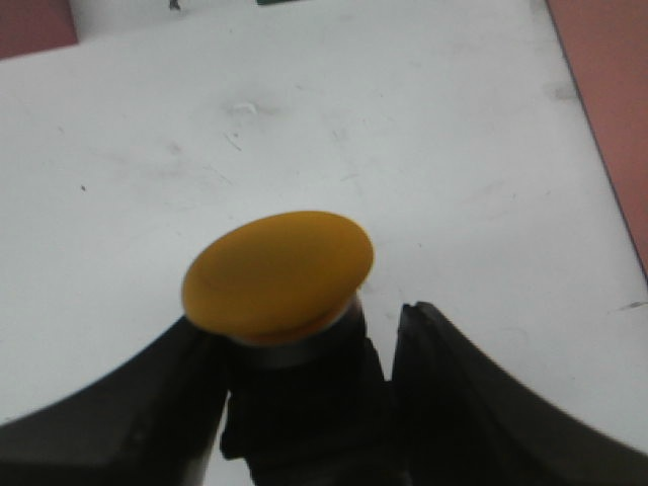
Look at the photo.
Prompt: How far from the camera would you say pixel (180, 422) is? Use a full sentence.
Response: The range from the camera to pixel (180, 422) is 8.1cm.

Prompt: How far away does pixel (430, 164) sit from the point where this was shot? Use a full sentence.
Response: Pixel (430, 164) is at a depth of 26.4cm.

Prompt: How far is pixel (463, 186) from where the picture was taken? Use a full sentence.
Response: From where the picture was taken, pixel (463, 186) is about 26.3cm away.

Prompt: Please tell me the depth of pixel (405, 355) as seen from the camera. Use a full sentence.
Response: In this image, the depth of pixel (405, 355) is roughly 11.2cm.

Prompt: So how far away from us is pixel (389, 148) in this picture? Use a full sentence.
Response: The distance from the camera to pixel (389, 148) is 26.4cm.

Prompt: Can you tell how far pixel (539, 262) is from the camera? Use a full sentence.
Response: Judging by eye, pixel (539, 262) is 25.9cm from the camera.

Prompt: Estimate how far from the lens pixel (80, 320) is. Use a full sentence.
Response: The camera's distance to pixel (80, 320) comes out to 23.6cm.

